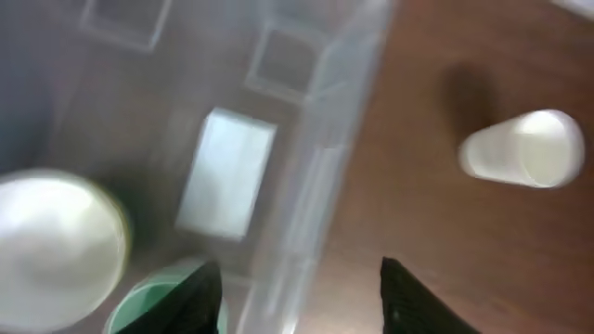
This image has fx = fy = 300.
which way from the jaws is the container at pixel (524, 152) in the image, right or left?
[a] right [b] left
a

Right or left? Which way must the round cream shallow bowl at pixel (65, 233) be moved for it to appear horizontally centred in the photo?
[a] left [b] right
b

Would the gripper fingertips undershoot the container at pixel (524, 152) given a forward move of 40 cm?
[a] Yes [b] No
b

